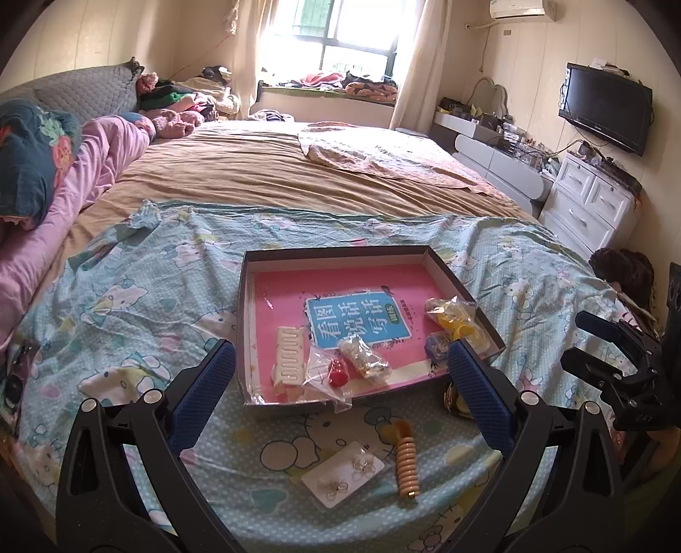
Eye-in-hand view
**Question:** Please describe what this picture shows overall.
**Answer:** A gripper reaches toward a shallow open box with a pink inside, which holds a blue card with Chinese writing and several small items in clear plastic. More small things, including a coiled tan object, lie in front of the box. Behind it are piles of clothes and bedding, a bright window, white drawers and a wall-mounted TV.

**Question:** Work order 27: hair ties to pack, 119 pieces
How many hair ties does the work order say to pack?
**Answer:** The work order says to pack 119 hair ties.

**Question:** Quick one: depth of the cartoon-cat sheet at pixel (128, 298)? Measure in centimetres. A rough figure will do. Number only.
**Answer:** 29

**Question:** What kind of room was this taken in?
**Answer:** A bedroom

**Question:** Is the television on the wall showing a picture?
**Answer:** No, its screen is dark.

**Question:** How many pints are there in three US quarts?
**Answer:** There are six pints in three US quarts.

